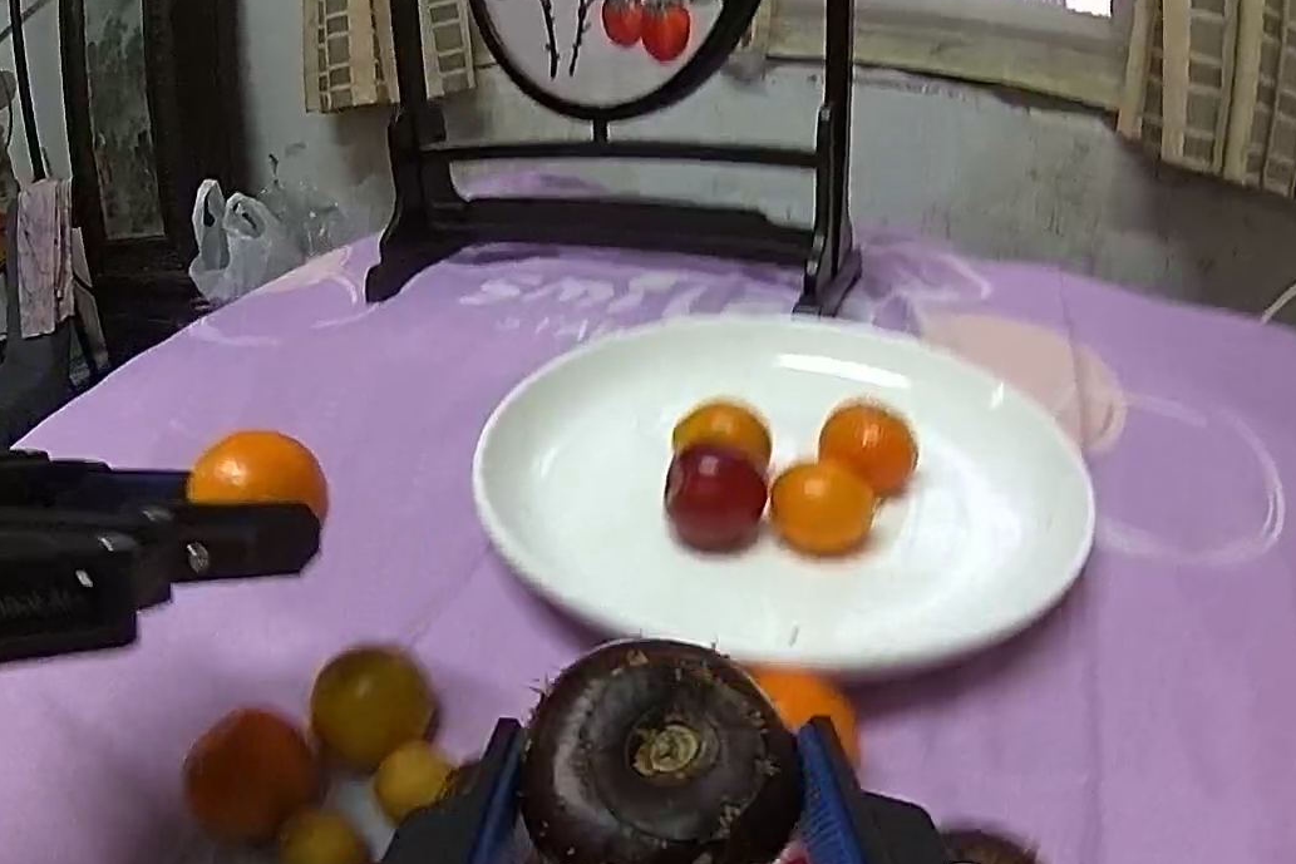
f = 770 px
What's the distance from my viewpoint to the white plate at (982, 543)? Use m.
0.297 metres.
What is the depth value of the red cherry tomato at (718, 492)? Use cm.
28.0 centimetres.
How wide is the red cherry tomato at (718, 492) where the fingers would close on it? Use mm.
38 millimetres.
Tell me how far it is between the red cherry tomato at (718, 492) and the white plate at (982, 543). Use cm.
11.3 centimetres.
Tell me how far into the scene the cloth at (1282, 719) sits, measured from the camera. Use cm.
21.1 centimetres.
